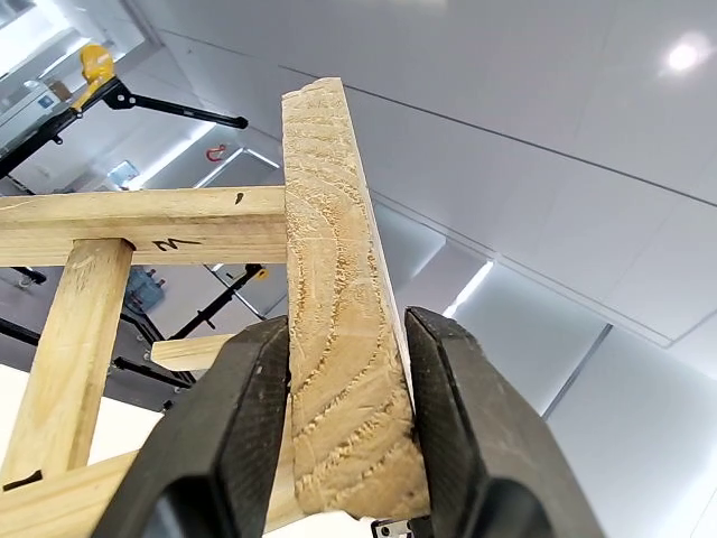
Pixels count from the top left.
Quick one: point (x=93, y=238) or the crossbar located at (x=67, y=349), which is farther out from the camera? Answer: Point (x=93, y=238).
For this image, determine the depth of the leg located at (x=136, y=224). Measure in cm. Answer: 15.5 cm.
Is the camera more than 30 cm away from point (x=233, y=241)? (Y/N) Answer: N.
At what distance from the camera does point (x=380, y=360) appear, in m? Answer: 0.080 m.
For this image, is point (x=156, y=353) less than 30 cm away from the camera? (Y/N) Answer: Y.
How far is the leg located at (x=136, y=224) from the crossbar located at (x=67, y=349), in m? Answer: 0.059 m.
